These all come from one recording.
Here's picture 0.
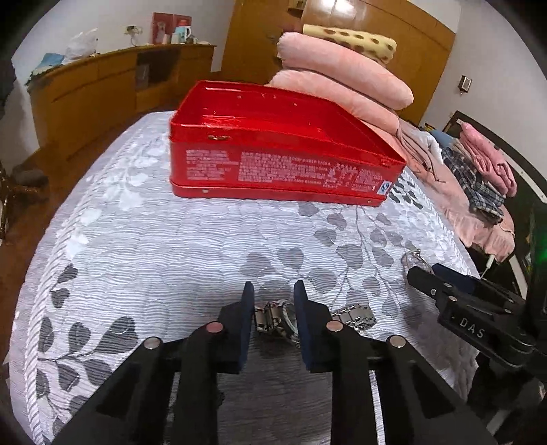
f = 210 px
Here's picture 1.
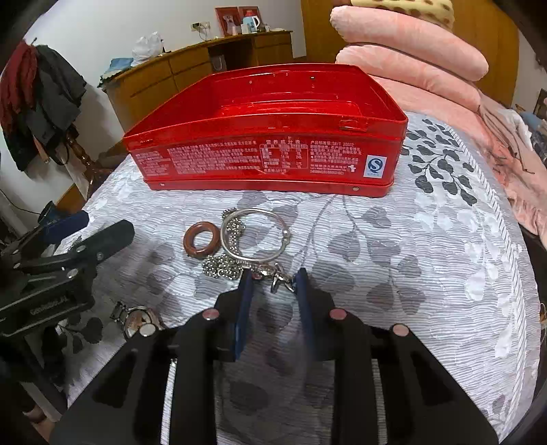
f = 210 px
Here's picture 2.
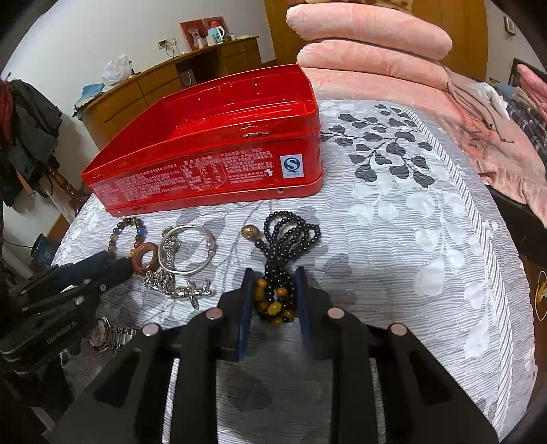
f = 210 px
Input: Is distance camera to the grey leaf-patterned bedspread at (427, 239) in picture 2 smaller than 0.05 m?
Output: No
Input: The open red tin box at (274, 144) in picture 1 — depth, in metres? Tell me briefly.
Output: 0.137 m.
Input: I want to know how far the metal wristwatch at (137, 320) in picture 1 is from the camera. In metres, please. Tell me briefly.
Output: Estimated at 0.106 m.
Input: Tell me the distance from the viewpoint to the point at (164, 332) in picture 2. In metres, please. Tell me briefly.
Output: Estimated at 0.065 m.
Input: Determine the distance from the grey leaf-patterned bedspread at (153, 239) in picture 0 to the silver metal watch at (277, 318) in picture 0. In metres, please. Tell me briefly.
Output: Best guess: 0.105 m.
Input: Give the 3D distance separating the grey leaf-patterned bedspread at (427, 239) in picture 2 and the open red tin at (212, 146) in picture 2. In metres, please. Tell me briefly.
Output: Roughly 0.164 m.
